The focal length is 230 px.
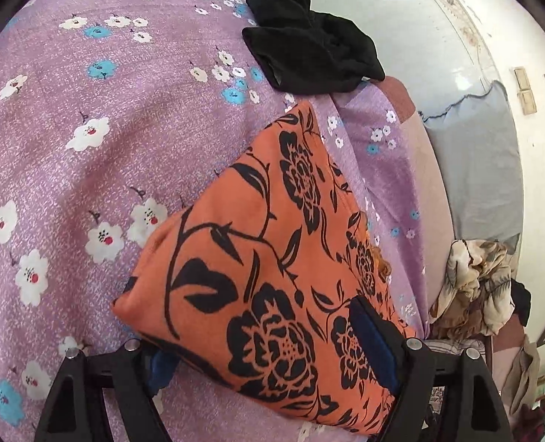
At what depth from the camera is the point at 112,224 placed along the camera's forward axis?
0.270 feet

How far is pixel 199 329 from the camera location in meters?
0.071

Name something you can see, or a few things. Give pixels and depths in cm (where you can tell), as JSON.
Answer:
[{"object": "black garment", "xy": [310, 41]}, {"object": "crumpled cream flowered cloth", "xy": [477, 282]}, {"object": "bedspread", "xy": [87, 149], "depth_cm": 7.7}]

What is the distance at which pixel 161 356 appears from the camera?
0.221 feet

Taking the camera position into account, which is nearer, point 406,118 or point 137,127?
point 137,127

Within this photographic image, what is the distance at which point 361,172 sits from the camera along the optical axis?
411mm

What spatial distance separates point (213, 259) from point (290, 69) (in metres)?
0.282

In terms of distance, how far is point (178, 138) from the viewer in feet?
0.405

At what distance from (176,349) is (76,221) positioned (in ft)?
0.216

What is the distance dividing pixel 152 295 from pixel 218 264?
2.8 centimetres

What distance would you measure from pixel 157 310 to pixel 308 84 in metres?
0.326

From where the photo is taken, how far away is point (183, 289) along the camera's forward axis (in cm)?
7.0

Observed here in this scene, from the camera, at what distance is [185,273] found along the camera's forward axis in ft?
0.239

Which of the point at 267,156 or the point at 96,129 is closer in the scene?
the point at 96,129

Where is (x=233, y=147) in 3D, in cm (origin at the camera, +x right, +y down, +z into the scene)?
(-2.9, -5.4, 16.0)

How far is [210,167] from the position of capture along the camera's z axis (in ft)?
0.455

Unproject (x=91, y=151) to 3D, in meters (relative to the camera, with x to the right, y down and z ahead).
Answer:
(-0.085, -0.035, 0.079)

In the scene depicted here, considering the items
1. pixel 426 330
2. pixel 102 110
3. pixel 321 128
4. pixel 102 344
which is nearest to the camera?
pixel 102 344
